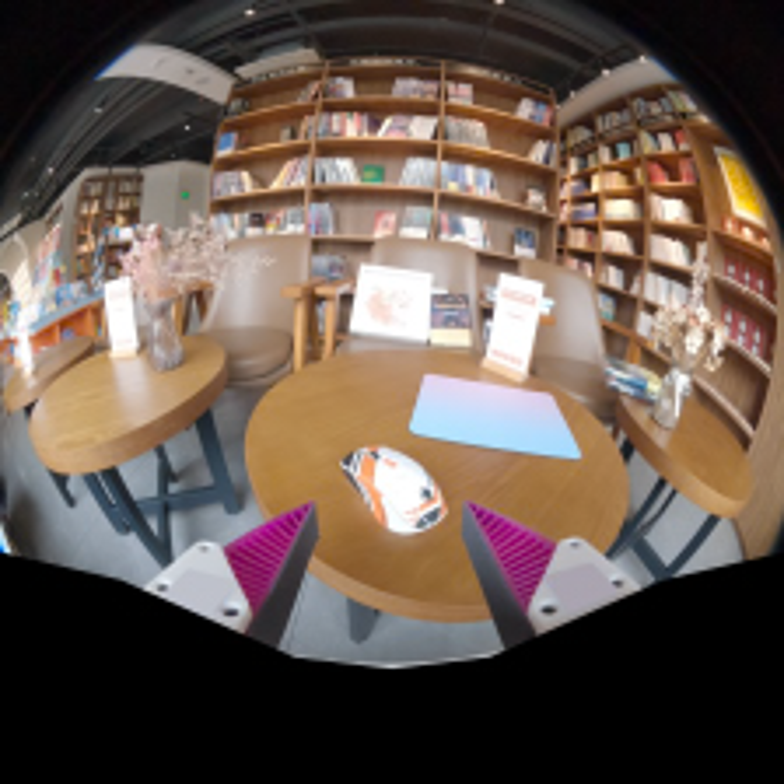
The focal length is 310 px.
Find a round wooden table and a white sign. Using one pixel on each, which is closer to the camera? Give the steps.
Round wooden table: pixel (309, 428), depth ≈ 40.1 cm
White sign: pixel (393, 306), depth ≈ 111.5 cm
Comparison: 40.1 < 111.5
Closer to the camera: round wooden table
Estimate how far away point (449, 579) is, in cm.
21.9
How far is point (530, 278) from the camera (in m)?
1.156
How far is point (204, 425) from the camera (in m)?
0.656
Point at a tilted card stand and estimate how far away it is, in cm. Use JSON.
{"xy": [516, 327], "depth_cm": 59.5}
